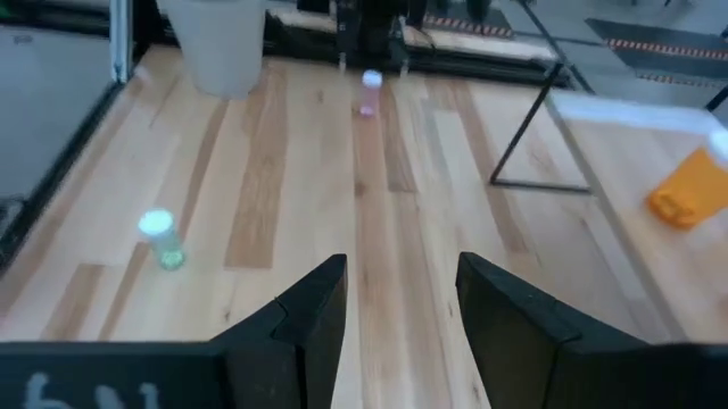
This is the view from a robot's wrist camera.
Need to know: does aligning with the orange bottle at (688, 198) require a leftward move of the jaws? no
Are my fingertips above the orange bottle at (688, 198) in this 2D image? no
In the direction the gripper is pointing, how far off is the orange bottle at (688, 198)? 16.1 centimeters
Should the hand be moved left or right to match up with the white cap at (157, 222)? left
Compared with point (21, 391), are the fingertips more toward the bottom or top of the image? top
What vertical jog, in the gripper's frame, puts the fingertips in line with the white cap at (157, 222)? 6.6 centimeters down
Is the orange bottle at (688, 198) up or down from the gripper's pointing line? down
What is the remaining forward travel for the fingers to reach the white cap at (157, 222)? 19.1 centimeters
